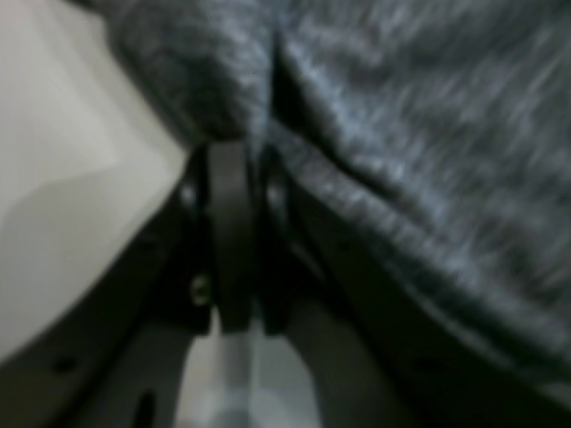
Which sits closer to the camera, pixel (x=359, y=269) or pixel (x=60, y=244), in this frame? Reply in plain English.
Pixel (x=359, y=269), I think.
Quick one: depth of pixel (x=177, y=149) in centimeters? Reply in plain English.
About 13 centimetres from the camera.
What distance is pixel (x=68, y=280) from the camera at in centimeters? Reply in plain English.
The depth is 12 centimetres.
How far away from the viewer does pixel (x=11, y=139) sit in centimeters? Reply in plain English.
That's 12 centimetres.
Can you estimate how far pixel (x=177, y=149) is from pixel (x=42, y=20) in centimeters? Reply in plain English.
Somewhere around 5 centimetres.
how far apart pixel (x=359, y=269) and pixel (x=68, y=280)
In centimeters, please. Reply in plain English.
Just about 9 centimetres.
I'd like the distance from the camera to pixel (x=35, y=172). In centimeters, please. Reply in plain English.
Roughly 12 centimetres.
